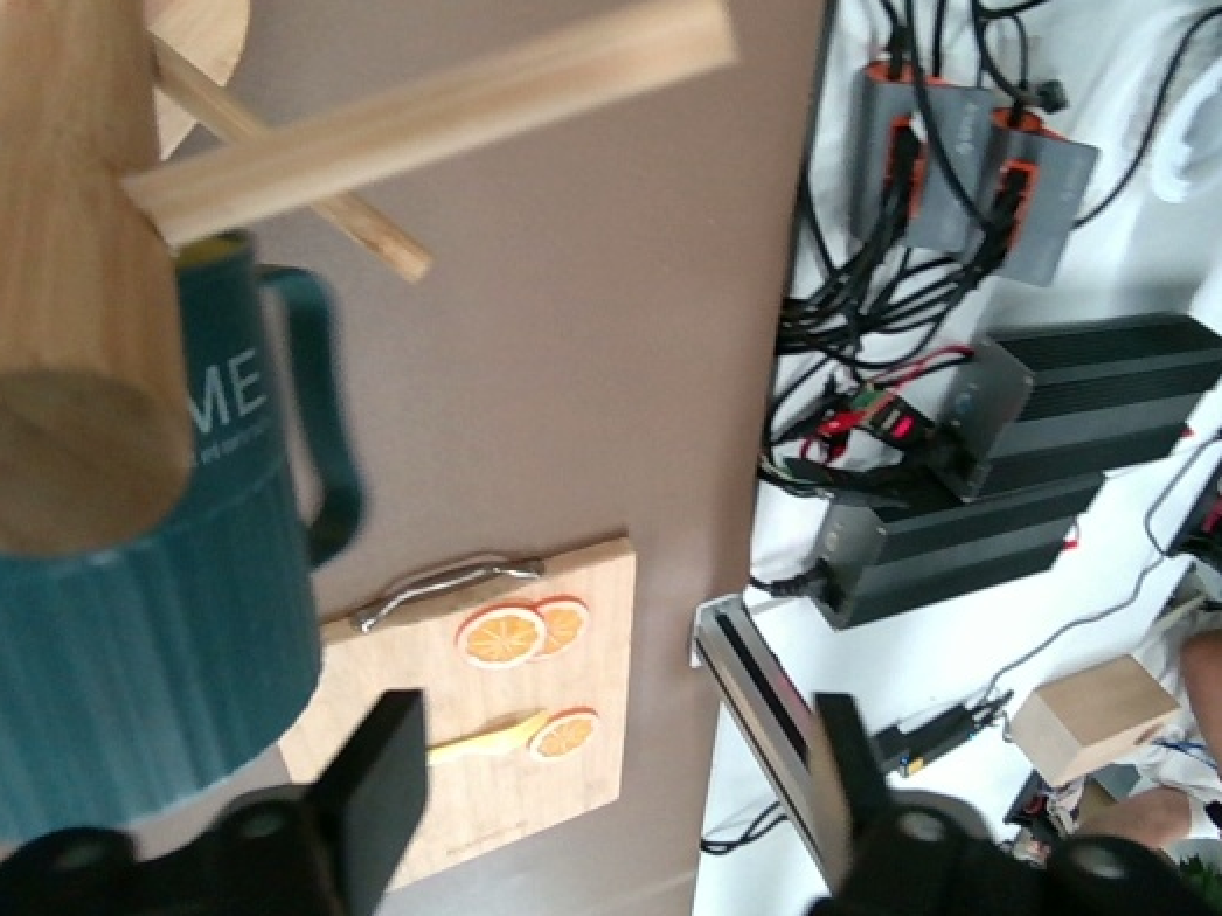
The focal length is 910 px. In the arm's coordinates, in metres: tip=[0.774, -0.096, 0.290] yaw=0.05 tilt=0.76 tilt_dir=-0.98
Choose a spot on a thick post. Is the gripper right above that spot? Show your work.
Thick post: at (47, 316)
Going straight down, the gripper lands at: (321, 149)
Gap right in the picture ≈ -0.049 m
Gap up in the picture ≈ 0.106 m, after correcting for the viewing angle (in raw pixels, the point is below the landing spot)
Picture right, in the arm's axes = (cos(yaw), sin(yaw)) = (cos(0.05), sin(0.05)) = (0.999, 0.050)
Picture up, in the arm's axes = (-sin(yaw), cos(yaw)) = (-0.050, 0.999)
Move = gap right × picture right + gap up × picture up = -0.049 × (0.999, 0.050) + 0.106 × (-0.050, 0.999) = (-0.054, 0.103) m
Goal = tip + move = (0.774, -0.096) + (-0.054, 0.103) = (0.720, 0.007) m
Length of the move = √((-0.054)² + 0.103²) = 0.116 m
Lined up (within 0.02 m)? 0.116 ≥ 0.02, so no
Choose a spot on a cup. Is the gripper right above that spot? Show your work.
Cup: at (108, 622)
Going straight down, the gripper lands at: (321, 149)
Gap right in the picture ≈ -0.070 m
Gap up in the picture ≈ 0.036 m, after correcting for the viewing angle (in raw pixels, the point is below the landing spot)
Picture right, in the arm's axes = (cos(yaw), sin(yaw)) = (cos(0.05), sin(0.05)) = (0.999, 0.050)
Picture up, in the arm's axes = (-sin(yaw), cos(yaw)) = (-0.050, 0.999)
Move = gap right × picture right + gap up × picture up = -0.070 × (0.999, 0.050) + 0.036 × (-0.050, 0.999) = (-0.072, 0.032) m
Goal = tip + move = (0.774, -0.096) + (-0.072, 0.032) = (0.702, -0.064) m
Length of the move = √((-0.072)² + 0.032²) = 0.079 m
Lined up (within 0.02 m)? 0.079 ≥ 0.02, so no
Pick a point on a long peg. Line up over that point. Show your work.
Long peg: at (433, 110)
Going straight down, the gripper lands at: (321, 149)
Gap right in the picture ≈ -0.004 m
Gap up in the picture ≈ 0.110 m
Picture right, in the arm's axes = (cos(yaw), sin(yaw)) = (cos(0.05), sin(0.05)) = (0.999, 0.050)
Picture up, in the arm's axes = (-sin(yaw), cos(yaw)) = (-0.050, 0.999)
Move = gap right × picture right + gap up × picture up = -0.004 × (0.999, 0.050) + 0.110 × (-0.050, 0.999) = (-0.009, 0.110) m
Goal = tip + move = (0.774, -0.096) + (-0.009, 0.110) = (0.765, 0.014) m
Length of the move = √((-0.009)² + 0.110²) = 0.110 m
Already lined up (within 0.02 m)? 0.110 ≥ 0.02, so no
